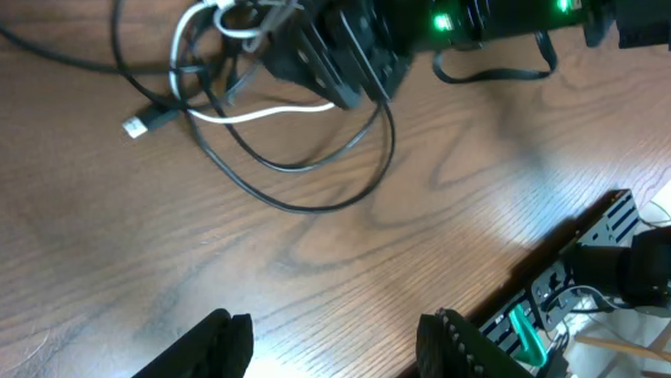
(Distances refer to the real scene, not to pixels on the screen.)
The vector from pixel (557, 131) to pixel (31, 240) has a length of 24 in.
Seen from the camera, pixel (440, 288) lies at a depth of 17 in.
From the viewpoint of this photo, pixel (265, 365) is 13 in away.
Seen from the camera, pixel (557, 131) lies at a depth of 23 in.
